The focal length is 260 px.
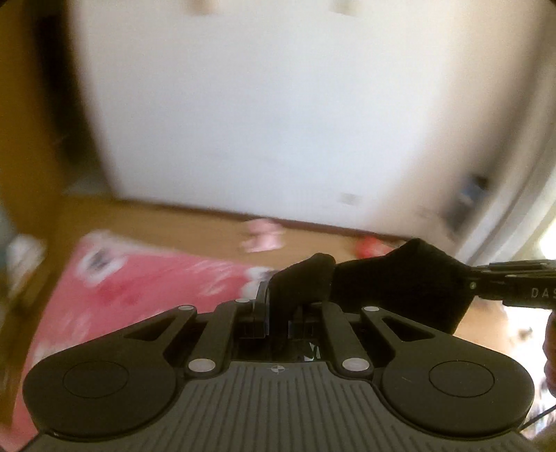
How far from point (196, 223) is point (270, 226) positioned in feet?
1.489

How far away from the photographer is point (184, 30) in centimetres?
81.0

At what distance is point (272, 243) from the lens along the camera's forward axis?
1.459 metres

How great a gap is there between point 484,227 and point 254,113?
4.503ft

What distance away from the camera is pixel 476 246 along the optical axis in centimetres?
122.5

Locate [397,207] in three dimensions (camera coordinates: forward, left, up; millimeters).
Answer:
(1450, -699, 135)

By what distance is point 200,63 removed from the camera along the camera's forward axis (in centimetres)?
93.4

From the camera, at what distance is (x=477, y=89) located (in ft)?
2.751

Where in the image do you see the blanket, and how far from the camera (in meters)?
[132, 288], 0.763 meters

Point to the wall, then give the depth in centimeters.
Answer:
(261,104), 107.3 centimeters

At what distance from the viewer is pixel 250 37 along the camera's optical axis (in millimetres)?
845

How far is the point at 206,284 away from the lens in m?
0.813

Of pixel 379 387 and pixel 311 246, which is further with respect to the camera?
pixel 311 246

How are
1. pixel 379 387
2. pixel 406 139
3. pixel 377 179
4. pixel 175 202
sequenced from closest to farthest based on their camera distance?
pixel 379 387 < pixel 406 139 < pixel 377 179 < pixel 175 202

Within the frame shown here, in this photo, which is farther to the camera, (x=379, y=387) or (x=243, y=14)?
(x=243, y=14)

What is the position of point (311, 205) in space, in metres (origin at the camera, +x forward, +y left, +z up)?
(1.498, -0.178, 0.140)

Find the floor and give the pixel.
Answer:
(195, 222)

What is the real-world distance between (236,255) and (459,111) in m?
1.400

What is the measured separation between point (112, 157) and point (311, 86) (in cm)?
122.5

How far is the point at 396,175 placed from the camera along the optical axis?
1.293 metres

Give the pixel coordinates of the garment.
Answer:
[399,282]
